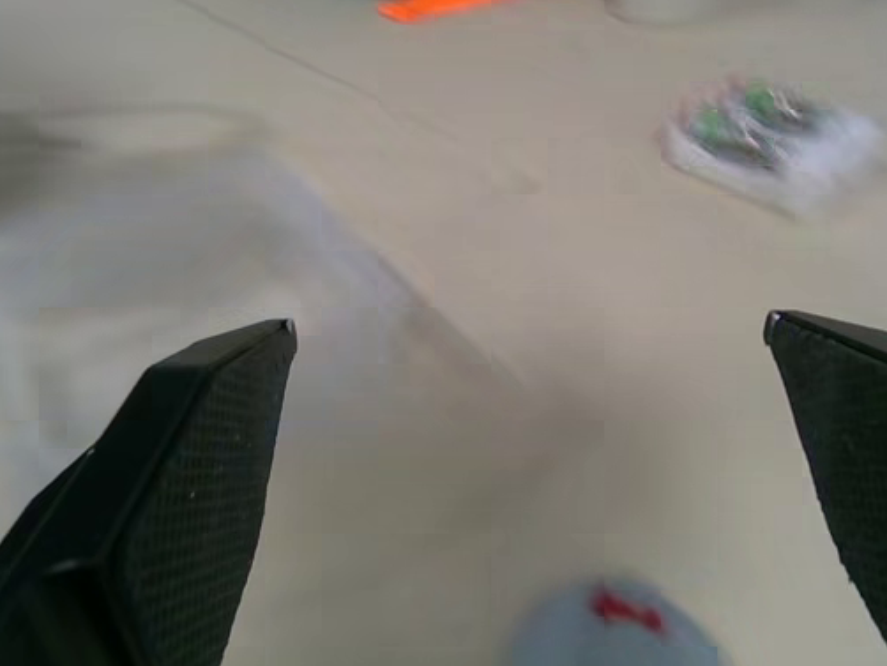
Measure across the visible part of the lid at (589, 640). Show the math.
Physical size ≈ 4.6 cm
Edges: (511, 640), (712, 640)
Size in pixels = 712 - 511 = 201 px
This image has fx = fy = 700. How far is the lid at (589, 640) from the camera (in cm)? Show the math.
Distance from the camera = focal length · physical size / size in pixels = 700 · 4.6 / 201 = 16.0 cm
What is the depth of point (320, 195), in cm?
32.3
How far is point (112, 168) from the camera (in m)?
0.342
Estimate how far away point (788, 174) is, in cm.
31.4
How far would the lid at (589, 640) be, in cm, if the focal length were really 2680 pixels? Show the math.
Distance from the camera = focal length · physical size / size in pixels = 2680 · 4.6 / 201 = 61.3 cm
